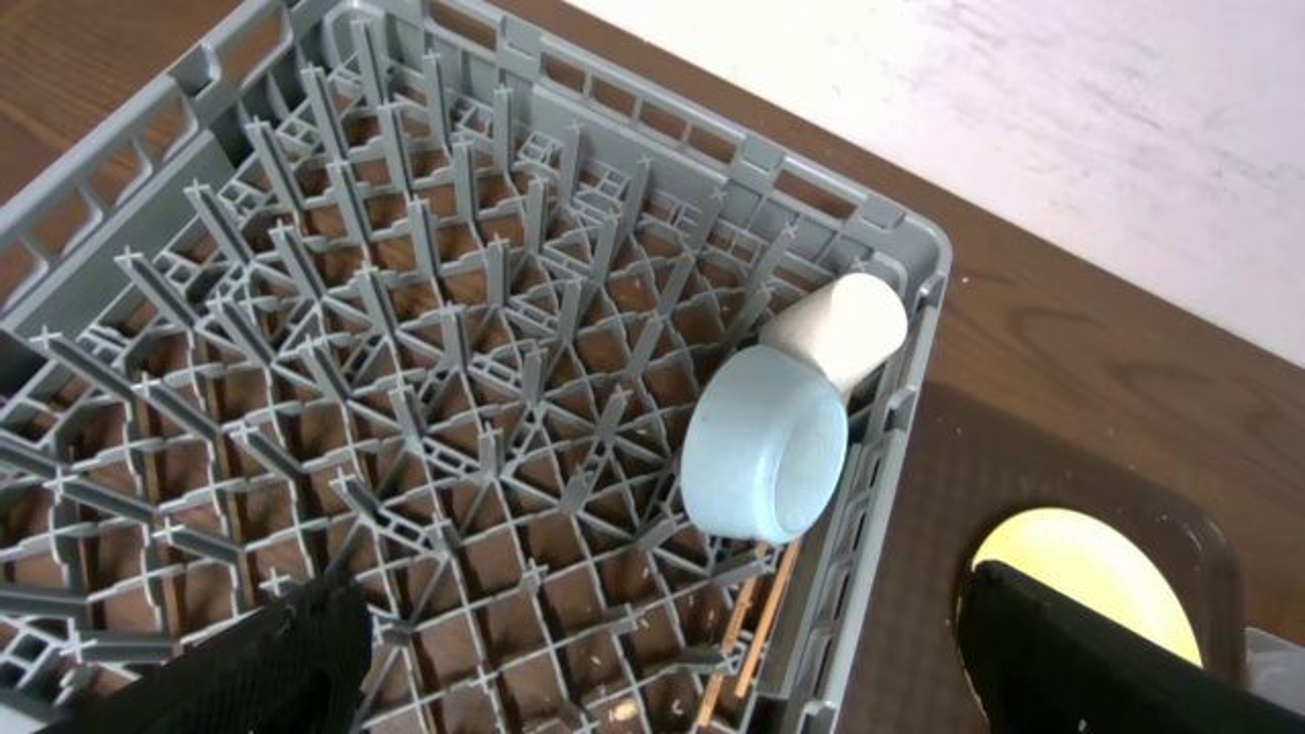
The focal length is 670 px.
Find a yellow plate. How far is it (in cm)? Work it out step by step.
Location: (1057, 543)
Edges: (999, 526), (1182, 608)
Apparent span = √((1182 - 999)² + (608 - 526)²) = 201 px
Physical span ≈ 14.4 cm
Depth = focal length × physical span / apparent span = 670 × 14.4 / 201 = 48.0 cm
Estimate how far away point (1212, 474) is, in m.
0.554
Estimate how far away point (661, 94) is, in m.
0.462
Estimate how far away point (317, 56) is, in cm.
49.5
